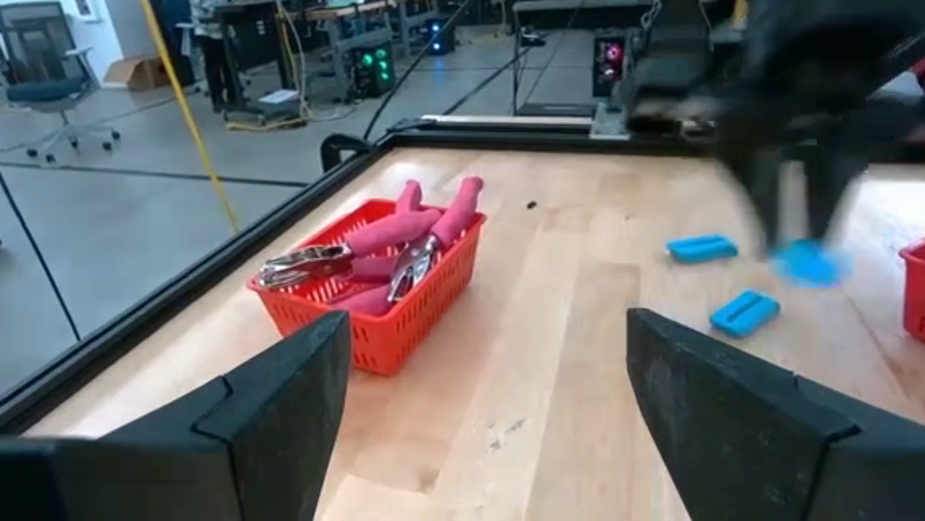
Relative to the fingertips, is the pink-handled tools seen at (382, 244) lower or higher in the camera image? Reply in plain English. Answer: In the camera image, the pink-handled tools seen at (382, 244) appears higher than the fingertips.
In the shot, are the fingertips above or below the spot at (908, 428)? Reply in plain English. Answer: In the shot, the fingertips are above the spot at (908, 428).
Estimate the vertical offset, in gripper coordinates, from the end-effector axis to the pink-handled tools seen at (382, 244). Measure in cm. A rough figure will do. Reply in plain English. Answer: For the arm to point straight at the pink-handled tools seen at (382, 244), its up/down shift in the end effector's frame is 7 cm down.
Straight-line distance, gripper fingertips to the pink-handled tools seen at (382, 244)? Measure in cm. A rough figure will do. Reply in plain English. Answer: Right now, the pink-handled tools seen at (382, 244) are 26 cm from the gripper tips.
